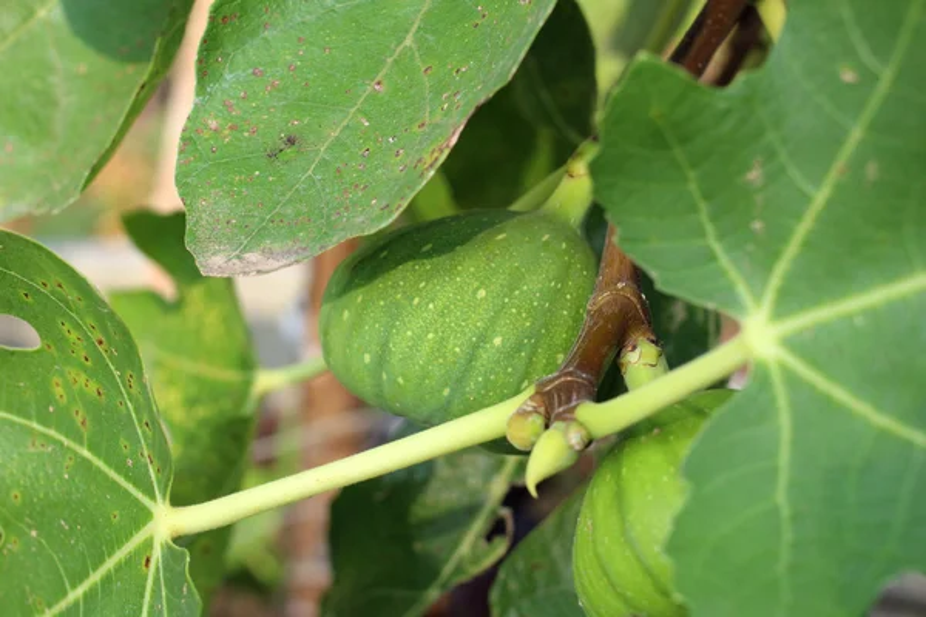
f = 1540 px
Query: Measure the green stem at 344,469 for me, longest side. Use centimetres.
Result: About 5.3 cm.
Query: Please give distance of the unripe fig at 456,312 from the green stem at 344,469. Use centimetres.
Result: About 3.6 cm.
